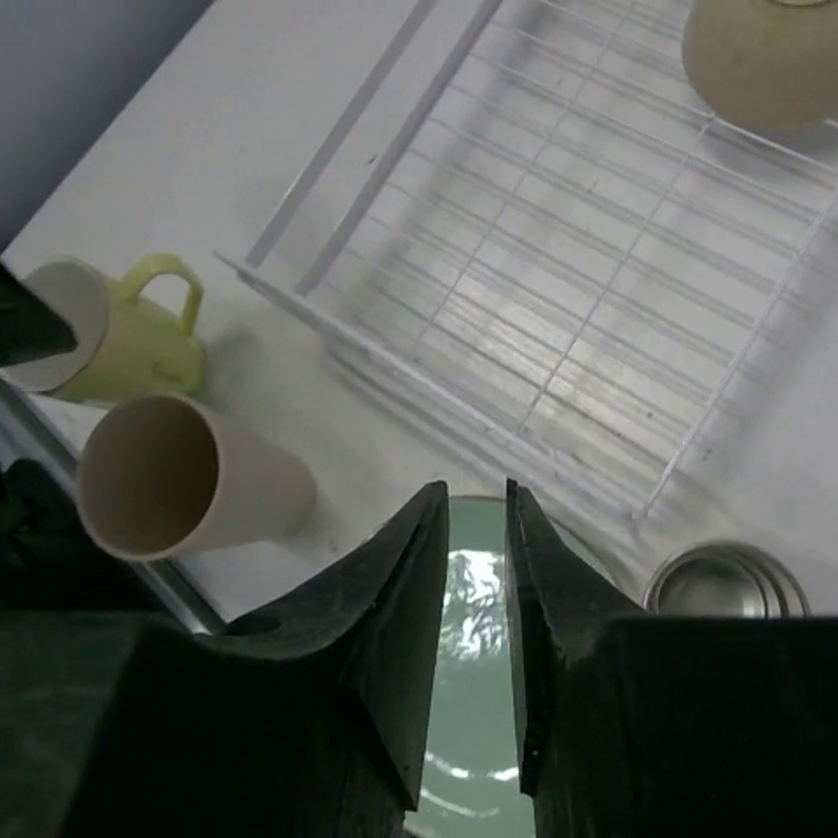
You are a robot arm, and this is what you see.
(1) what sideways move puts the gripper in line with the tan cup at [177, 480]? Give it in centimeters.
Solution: 19.3 to the left
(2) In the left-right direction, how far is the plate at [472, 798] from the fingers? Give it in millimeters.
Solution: 10 to the left
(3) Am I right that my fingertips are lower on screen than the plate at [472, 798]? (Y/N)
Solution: N.
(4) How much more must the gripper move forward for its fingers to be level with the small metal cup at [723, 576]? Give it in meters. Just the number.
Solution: 0.081
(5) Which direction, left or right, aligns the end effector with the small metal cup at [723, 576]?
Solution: right
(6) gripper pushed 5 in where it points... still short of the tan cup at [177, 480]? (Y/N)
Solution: Y.
